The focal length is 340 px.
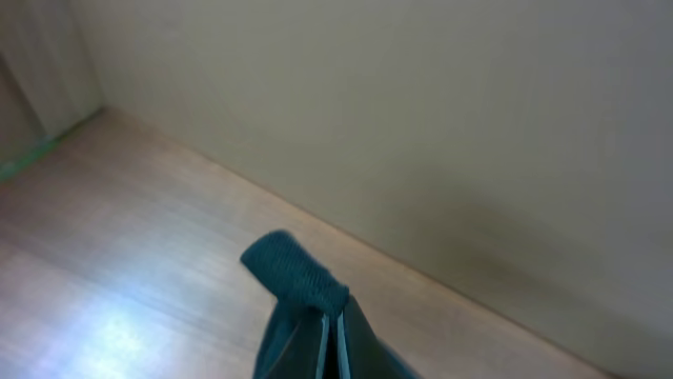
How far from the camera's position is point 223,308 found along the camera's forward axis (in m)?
0.504

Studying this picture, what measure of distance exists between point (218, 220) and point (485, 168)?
1.391 ft

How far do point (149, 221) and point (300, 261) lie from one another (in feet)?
1.755

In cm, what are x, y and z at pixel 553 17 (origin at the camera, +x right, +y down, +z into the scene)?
(17.0, -13.7, 26.6)

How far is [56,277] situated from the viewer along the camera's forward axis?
1.528ft

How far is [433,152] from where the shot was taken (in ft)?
1.345

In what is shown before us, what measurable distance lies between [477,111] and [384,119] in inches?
4.13

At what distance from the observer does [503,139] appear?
14.11 inches

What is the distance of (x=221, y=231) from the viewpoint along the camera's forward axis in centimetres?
57.0

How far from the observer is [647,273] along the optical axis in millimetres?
408

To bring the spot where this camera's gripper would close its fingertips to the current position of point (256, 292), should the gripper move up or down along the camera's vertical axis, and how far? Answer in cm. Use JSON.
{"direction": "down", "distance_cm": 12.4}

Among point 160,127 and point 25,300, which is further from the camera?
point 160,127

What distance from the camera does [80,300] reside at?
45.8 cm

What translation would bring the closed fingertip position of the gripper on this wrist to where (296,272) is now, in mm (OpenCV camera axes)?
(-11, -11, 1)

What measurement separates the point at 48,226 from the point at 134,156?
0.168m

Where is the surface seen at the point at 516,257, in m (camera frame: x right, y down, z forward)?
(0.257, 0.096, 0.488)

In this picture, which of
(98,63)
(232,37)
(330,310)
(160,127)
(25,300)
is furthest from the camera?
(160,127)

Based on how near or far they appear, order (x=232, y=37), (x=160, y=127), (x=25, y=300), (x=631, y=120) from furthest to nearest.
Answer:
(x=160, y=127), (x=25, y=300), (x=232, y=37), (x=631, y=120)

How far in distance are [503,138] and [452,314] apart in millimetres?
371

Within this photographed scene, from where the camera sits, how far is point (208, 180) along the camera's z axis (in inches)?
24.27

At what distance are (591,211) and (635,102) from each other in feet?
0.454

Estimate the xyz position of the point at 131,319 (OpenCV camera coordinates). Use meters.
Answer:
(-0.283, 0.176, 0.463)

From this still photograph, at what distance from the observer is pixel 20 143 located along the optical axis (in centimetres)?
54.0

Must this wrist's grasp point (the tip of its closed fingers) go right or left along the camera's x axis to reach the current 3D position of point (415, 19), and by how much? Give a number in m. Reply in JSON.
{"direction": "right", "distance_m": 0.072}

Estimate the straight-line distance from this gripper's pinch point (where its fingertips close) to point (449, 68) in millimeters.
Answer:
298

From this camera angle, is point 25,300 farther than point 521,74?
Yes

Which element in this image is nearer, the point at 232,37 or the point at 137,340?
the point at 232,37
